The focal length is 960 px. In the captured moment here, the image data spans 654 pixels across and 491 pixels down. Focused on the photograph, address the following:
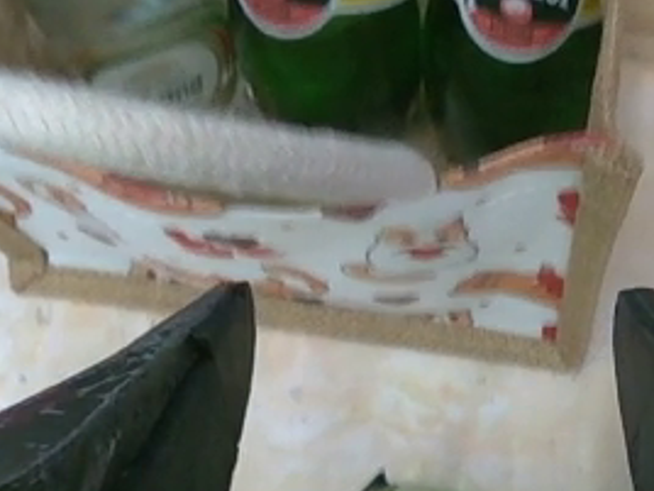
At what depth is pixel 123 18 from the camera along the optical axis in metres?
0.31

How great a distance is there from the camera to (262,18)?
0.30 m

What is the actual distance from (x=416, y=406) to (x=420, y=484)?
0.091ft

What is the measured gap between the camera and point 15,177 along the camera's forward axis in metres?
0.28

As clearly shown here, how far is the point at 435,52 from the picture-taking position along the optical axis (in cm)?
32.8

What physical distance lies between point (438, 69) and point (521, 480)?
5.83 inches

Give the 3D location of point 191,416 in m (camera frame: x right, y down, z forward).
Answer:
(-0.016, 0.021, 0.123)

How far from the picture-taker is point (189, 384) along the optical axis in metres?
0.12

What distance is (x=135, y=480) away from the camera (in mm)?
102

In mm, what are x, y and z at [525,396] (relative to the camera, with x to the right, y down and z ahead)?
(73, 55, 349)

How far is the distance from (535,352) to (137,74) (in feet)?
0.57

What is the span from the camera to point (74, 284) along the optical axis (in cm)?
38.0

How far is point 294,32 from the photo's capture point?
301mm

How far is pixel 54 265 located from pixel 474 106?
0.17 m

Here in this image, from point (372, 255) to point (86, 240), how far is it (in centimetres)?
12.6

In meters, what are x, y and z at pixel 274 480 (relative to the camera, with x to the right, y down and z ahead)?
(-0.017, 0.082, 0.350)

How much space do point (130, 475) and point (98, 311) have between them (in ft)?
0.95

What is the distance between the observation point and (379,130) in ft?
1.21
